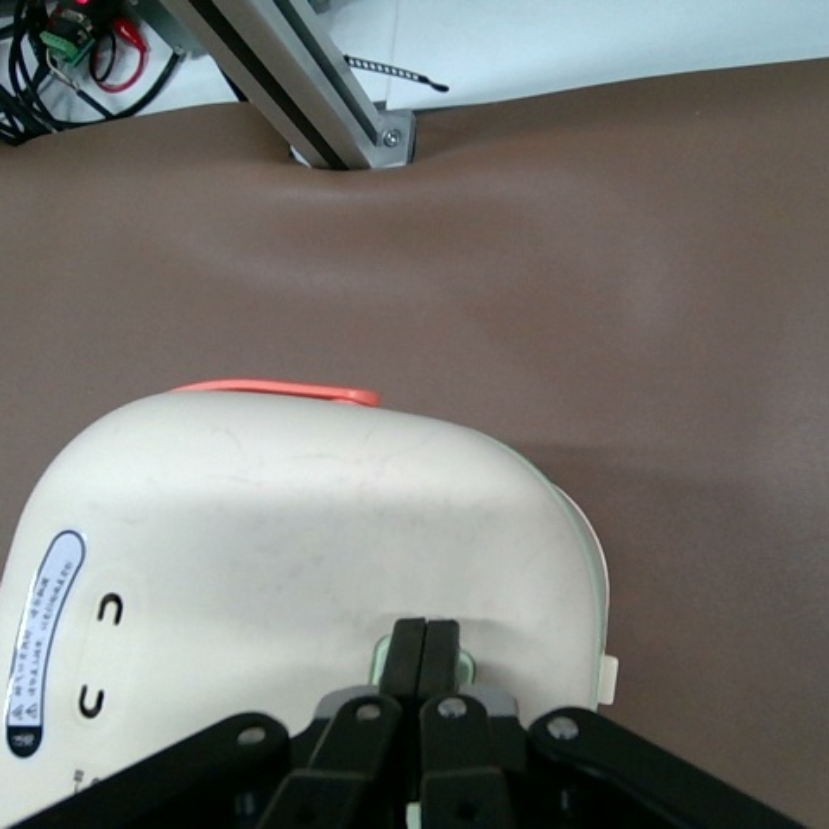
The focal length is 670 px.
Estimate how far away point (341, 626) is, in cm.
16.9
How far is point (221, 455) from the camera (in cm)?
18.3
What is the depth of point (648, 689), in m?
0.32
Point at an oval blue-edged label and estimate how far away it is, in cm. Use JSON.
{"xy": [42, 645], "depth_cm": 18.1}
